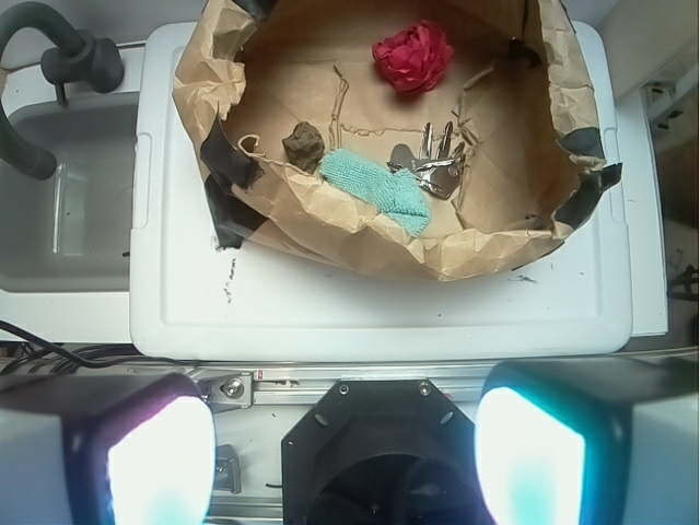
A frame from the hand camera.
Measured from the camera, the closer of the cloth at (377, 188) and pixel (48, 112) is the cloth at (377, 188).
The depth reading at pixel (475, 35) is 29 centimeters.
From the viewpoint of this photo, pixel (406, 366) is 29 centimeters away.
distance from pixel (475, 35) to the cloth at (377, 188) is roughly 17 centimeters
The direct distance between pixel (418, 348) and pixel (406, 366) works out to 2 centimeters.
